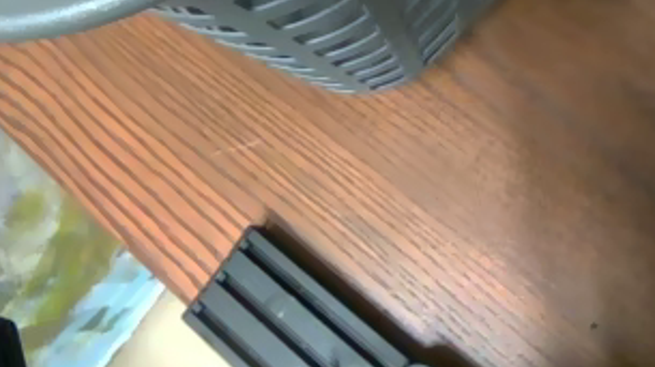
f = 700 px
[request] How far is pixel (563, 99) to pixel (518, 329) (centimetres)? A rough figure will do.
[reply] About 11 cm apart.
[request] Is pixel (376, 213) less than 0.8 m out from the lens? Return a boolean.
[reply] True
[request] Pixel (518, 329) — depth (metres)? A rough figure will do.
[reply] Looks like 0.34 m.
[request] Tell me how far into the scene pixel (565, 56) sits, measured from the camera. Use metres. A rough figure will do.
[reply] Pixel (565, 56) sits about 0.35 m away.
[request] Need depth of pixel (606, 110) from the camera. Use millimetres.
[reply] Somewhere near 340 mm.
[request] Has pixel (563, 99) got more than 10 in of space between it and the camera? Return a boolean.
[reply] True
